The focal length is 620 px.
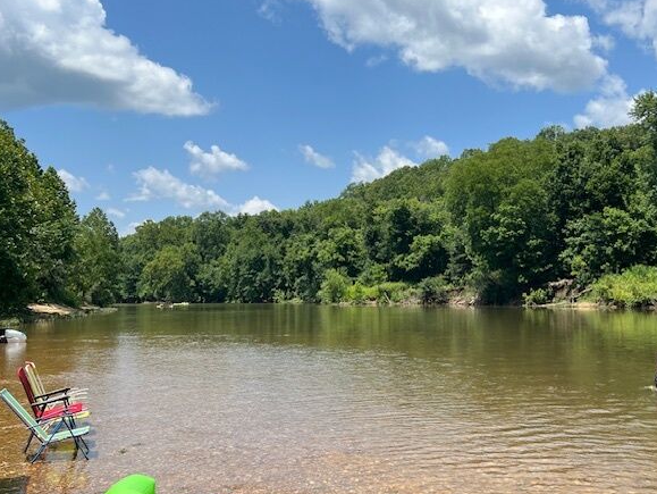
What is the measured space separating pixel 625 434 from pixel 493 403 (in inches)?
135

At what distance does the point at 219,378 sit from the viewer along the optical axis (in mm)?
19140

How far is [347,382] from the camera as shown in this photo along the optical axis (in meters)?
17.9

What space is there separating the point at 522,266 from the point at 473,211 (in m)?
9.99

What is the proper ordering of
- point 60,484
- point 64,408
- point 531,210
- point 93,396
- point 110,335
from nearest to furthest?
point 60,484, point 64,408, point 93,396, point 110,335, point 531,210

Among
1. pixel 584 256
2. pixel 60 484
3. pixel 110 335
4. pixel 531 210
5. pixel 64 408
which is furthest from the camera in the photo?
pixel 531 210

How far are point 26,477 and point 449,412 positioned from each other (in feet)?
27.2

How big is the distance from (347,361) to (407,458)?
12479mm

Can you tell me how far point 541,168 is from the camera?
254 feet

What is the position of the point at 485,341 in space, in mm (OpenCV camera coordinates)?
(7281, 4379, 28652)

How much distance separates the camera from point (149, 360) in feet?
79.0

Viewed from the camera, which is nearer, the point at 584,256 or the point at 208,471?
the point at 208,471

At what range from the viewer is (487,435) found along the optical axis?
11440 mm

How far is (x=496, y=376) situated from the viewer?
59.6ft

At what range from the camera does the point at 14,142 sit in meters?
55.4

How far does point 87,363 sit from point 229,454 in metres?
14.3

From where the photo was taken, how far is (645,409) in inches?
522

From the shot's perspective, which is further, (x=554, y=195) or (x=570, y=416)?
(x=554, y=195)

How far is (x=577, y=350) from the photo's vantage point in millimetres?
23952

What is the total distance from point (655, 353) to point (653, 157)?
1484 inches

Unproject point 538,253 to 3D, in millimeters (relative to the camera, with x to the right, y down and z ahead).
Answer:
(23678, 772, 69468)

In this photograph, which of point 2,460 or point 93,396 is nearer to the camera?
point 2,460

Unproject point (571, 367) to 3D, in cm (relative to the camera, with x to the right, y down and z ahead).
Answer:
(773, 383, 1958)
